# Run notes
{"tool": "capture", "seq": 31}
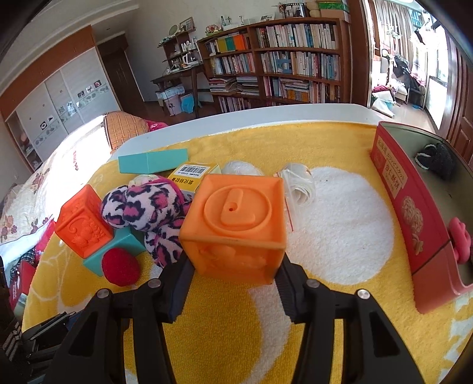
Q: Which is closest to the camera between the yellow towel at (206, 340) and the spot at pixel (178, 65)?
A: the yellow towel at (206, 340)
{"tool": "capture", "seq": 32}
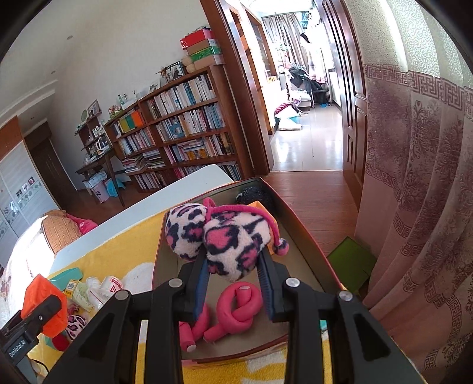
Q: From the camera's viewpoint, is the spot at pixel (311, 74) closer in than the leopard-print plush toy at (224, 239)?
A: no
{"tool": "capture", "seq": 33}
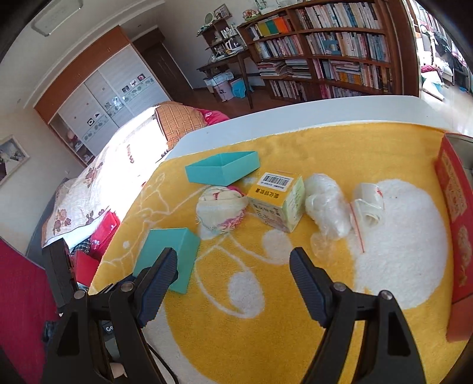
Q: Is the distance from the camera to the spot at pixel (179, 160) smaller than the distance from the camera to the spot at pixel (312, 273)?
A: no
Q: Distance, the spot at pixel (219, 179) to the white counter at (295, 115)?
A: 10.3 in
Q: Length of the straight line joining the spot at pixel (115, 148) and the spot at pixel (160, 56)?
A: 175.4 in
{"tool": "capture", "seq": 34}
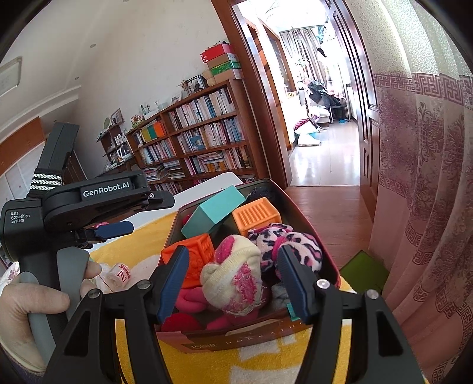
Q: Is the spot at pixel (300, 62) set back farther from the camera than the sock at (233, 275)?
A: yes
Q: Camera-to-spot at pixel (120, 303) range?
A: 2.4 in
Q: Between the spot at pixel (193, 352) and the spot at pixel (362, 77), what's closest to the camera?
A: the spot at pixel (193, 352)
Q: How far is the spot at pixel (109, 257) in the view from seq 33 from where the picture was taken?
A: 12.8 in
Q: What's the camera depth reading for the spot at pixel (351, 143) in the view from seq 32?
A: 41.2 in
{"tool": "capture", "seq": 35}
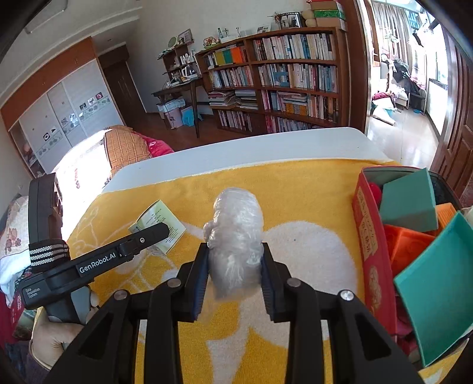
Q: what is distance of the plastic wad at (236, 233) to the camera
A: 4.3 in
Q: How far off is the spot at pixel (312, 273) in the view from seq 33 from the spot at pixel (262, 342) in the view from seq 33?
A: 4.3 in
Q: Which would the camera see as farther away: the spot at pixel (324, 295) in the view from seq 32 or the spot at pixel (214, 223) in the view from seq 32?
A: the spot at pixel (214, 223) in the view from seq 32
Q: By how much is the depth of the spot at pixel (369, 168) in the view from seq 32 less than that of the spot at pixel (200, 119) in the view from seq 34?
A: 35.6 in
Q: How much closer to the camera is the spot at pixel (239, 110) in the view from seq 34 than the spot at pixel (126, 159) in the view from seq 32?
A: 28.3 in
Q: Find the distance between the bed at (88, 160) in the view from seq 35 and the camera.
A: 39.0 in
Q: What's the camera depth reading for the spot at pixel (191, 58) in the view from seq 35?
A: 71.6 in
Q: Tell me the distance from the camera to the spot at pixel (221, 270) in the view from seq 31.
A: 4.1 in
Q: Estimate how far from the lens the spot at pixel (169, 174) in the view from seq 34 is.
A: 81.6 in
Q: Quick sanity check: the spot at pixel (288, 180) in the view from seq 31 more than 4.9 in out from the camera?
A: yes
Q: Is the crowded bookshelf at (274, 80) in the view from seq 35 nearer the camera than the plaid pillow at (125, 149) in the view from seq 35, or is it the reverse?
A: the plaid pillow
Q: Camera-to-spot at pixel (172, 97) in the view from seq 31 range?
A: 99.5 in
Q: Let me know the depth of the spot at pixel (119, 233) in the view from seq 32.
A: 16.1 in
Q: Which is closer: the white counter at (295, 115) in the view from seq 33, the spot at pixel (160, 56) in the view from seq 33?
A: the white counter at (295, 115) in the view from seq 33
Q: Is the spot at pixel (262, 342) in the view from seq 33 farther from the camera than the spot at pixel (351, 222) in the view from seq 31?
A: no
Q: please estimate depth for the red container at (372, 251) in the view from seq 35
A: 5.4 in
